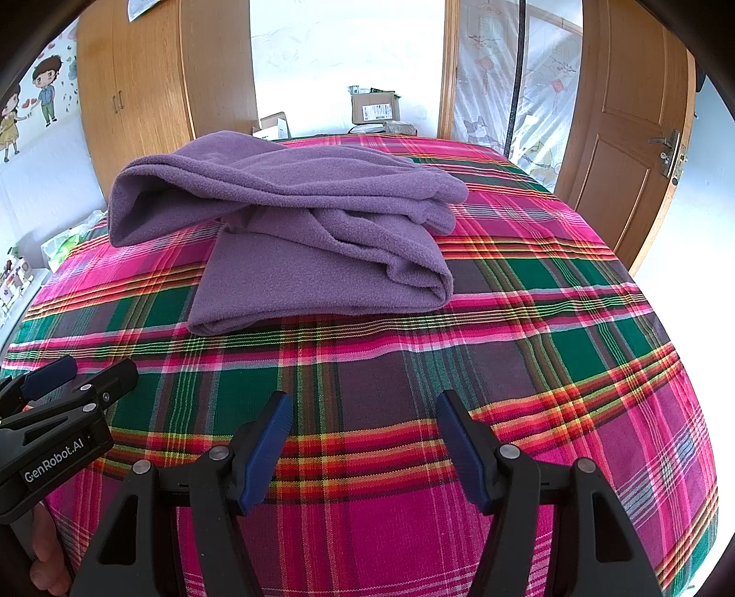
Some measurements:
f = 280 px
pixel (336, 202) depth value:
13.1 centimeters
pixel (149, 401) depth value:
11.4 centimeters
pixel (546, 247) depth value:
20.5 centimeters
